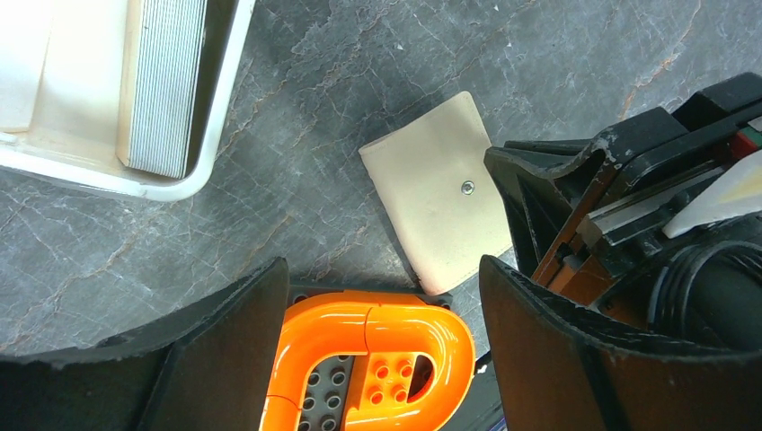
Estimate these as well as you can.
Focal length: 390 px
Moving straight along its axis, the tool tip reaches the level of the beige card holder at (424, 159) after 3.3 inches.
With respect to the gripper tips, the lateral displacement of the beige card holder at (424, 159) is 0.9 inches to the right.
